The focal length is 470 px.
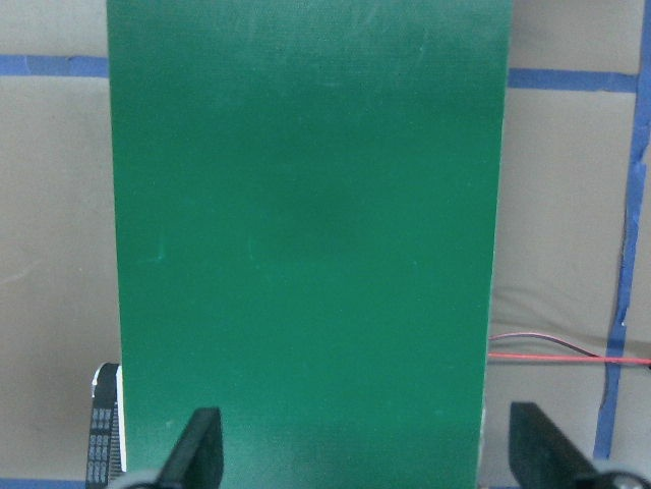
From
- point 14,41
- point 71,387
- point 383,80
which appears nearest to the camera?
point 383,80

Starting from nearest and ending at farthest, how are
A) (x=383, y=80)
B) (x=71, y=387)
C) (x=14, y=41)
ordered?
(x=383, y=80) → (x=14, y=41) → (x=71, y=387)

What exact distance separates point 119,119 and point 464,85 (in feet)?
0.425

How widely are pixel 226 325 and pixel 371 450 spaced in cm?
8.1

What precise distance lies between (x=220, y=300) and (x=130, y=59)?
0.315ft

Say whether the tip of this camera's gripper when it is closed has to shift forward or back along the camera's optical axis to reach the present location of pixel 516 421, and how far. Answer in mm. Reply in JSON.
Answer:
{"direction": "back", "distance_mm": 20}

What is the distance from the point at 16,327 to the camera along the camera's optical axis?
265mm

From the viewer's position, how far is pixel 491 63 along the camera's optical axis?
0.576ft

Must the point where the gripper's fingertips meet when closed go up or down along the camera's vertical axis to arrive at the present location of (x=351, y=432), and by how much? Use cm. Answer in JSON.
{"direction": "down", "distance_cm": 2.1}

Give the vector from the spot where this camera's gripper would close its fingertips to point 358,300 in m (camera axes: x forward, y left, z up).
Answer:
(0.029, -0.001, 0.036)

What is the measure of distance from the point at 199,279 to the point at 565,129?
0.661ft

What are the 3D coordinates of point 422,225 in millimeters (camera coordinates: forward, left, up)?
(184, -37, 7)

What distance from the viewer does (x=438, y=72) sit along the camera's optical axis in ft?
0.579

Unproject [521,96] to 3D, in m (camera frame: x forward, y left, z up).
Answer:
(0.248, -0.101, 0.078)

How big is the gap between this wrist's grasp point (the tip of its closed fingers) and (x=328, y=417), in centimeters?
4.1

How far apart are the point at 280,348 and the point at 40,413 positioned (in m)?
0.176

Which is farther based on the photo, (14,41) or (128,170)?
(14,41)

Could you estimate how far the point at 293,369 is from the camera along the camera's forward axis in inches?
7.61

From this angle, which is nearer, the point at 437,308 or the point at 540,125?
the point at 437,308

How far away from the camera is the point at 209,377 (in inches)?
7.61

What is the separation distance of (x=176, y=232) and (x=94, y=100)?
0.375ft

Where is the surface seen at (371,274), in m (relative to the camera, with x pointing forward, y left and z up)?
(0.187, -0.017, -0.012)

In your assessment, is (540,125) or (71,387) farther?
(71,387)

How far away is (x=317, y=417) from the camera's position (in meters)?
0.197

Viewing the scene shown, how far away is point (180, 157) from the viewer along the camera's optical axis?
0.180 meters

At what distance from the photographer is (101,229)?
25.7 centimetres

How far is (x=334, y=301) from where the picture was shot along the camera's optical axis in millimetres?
189
